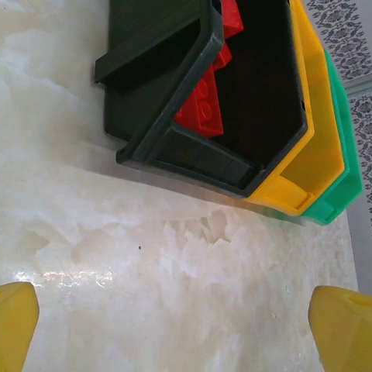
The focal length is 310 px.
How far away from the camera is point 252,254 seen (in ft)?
0.951

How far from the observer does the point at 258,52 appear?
0.767 ft

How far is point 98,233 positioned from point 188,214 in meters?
0.081

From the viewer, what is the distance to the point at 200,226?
22.8 centimetres

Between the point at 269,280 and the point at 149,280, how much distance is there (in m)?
0.178

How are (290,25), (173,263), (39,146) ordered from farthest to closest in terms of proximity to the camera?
1. (290,25)
2. (173,263)
3. (39,146)

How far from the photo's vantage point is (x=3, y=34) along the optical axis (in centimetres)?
13.0

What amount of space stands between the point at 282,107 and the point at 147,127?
0.121 metres

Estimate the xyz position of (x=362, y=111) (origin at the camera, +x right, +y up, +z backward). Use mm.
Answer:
(466, 195, -822)

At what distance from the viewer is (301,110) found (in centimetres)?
20.6

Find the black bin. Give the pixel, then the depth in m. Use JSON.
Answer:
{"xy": [161, 148], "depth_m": 0.145}

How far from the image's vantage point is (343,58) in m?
0.731

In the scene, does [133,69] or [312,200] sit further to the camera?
[312,200]

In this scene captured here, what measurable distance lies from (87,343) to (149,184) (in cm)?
9.4

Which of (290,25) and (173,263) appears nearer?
(173,263)

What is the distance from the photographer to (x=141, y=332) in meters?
0.164

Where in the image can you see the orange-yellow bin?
[307,148]

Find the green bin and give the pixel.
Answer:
[339, 187]

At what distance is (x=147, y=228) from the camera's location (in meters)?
0.182

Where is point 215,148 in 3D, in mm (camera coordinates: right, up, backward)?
(17, 21, -174)
